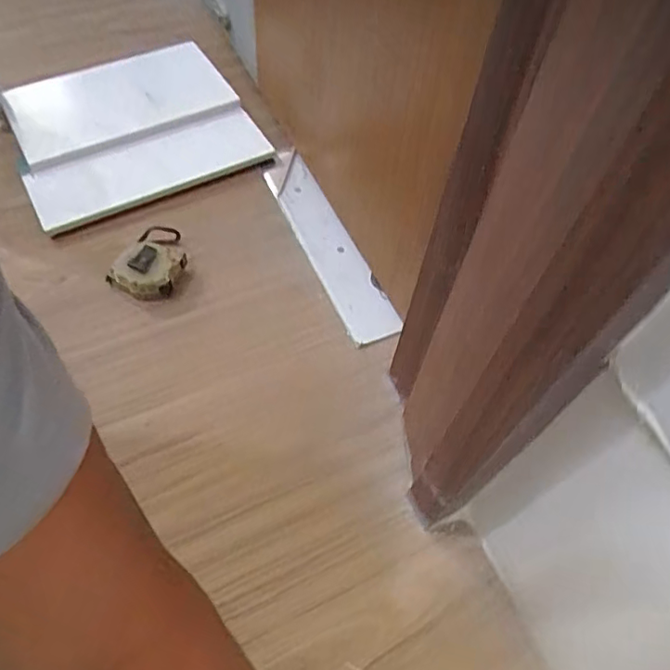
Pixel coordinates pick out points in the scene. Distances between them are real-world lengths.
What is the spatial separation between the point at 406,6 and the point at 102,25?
881 mm

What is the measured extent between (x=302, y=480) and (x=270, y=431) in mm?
61

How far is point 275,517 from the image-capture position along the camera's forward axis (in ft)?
1.71

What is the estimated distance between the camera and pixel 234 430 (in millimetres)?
566

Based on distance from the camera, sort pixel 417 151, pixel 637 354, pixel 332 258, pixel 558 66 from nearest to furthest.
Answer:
1. pixel 558 66
2. pixel 637 354
3. pixel 417 151
4. pixel 332 258

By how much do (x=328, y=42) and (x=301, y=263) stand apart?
0.759ft

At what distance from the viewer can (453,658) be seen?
1.530 feet

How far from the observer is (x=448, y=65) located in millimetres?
334

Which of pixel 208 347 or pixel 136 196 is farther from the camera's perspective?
pixel 136 196

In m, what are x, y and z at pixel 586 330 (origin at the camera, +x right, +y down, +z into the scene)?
(0.101, -0.002, 0.232)

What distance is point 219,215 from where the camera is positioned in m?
0.69

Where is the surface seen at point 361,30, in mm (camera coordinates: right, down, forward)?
(21, -244, 460)

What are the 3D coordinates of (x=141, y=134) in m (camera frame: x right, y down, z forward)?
(-0.255, -0.265, 0.755)

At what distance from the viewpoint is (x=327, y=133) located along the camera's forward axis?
673 mm

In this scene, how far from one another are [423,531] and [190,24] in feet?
2.56

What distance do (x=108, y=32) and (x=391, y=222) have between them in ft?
2.21

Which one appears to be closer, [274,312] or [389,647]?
[389,647]

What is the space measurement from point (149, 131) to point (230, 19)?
0.624ft

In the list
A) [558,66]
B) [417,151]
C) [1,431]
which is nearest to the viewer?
[1,431]

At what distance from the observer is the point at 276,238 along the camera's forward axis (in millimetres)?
680

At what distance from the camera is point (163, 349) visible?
1.959ft

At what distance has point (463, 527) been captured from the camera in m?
0.53

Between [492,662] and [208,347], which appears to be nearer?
[492,662]
